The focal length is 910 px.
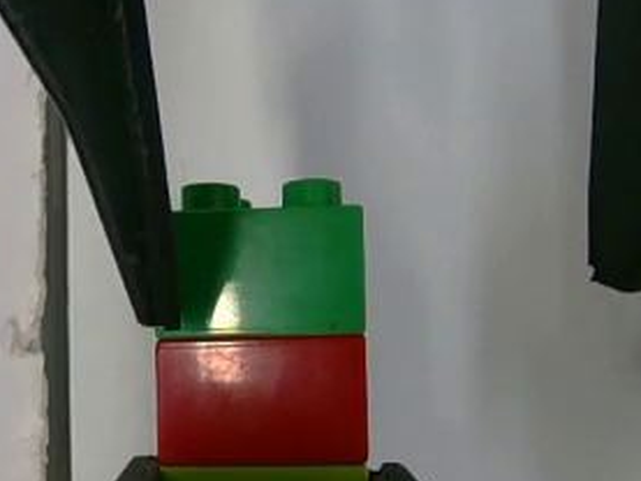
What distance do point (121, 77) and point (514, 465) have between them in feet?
0.567

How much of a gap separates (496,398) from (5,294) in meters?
0.161

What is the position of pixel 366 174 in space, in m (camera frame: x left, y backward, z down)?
(-0.013, -0.268, -0.018)

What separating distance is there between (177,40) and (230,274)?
183mm

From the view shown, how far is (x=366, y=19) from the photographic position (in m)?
0.282

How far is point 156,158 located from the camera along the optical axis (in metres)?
0.103

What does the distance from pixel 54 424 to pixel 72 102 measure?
0.681ft

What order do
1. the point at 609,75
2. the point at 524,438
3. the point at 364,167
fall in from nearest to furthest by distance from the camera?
1. the point at 609,75
2. the point at 524,438
3. the point at 364,167

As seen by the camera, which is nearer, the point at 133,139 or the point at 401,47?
the point at 133,139

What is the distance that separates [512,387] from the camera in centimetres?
23.8

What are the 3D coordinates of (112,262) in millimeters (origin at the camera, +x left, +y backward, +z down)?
(67, -290, 7)

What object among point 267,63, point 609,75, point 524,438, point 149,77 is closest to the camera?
point 149,77

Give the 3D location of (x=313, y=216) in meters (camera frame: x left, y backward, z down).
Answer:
(0.001, -0.138, -0.003)

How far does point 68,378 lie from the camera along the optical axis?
28.4cm

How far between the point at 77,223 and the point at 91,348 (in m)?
0.043

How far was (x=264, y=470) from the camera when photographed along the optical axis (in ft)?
0.436

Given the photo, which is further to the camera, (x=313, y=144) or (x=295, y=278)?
(x=313, y=144)

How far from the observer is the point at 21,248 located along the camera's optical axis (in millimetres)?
297

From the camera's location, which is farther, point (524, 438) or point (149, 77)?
point (524, 438)

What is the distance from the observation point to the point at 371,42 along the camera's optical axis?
0.279 meters

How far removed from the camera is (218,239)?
0.138 metres

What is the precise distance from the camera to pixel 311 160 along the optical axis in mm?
275

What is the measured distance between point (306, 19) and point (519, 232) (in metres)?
0.096
